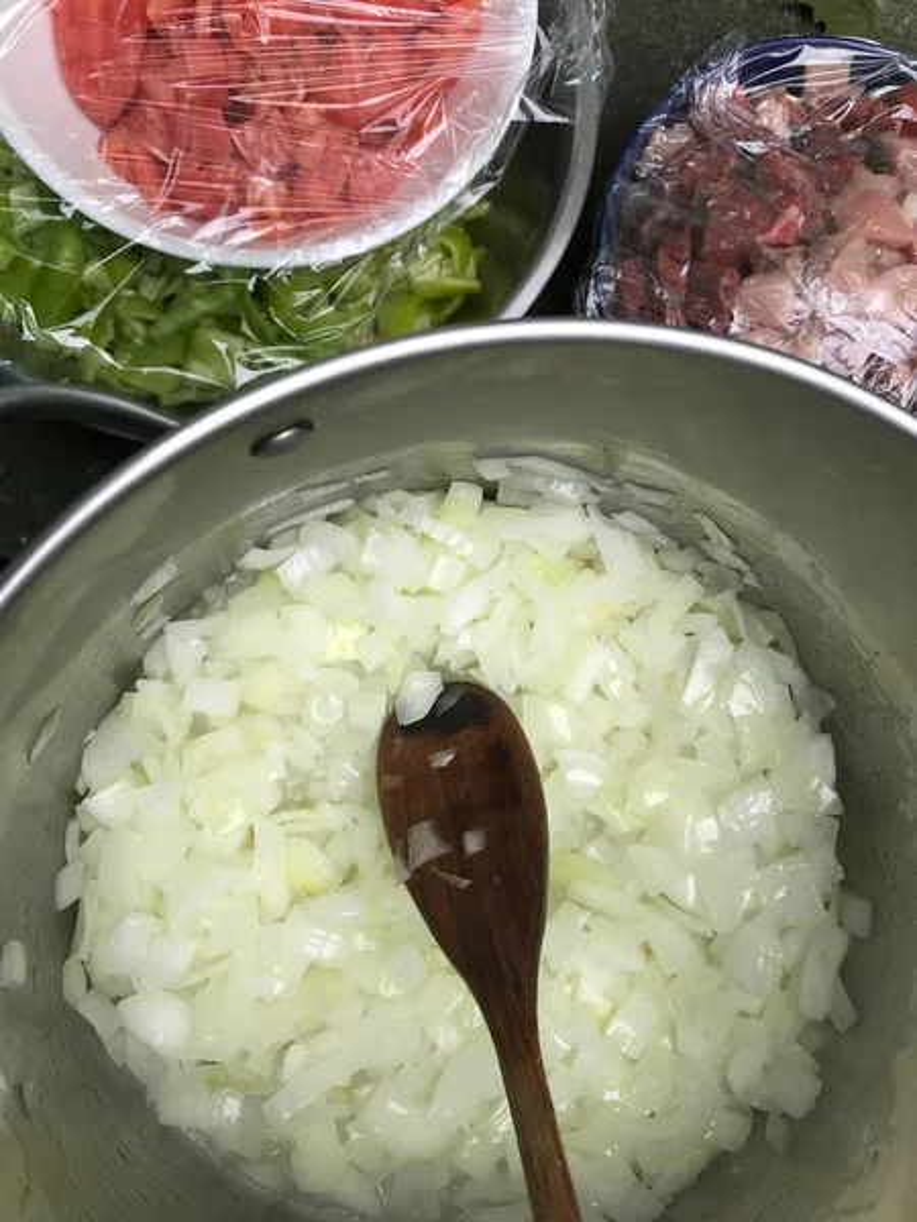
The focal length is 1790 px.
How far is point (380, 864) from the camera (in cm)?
62.9
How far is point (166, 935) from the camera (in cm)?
61.5
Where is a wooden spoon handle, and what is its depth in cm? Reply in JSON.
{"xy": [538, 1137], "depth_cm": 57.2}
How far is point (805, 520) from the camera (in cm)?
60.6
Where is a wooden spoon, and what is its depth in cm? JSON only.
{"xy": [483, 891], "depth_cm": 60.2}
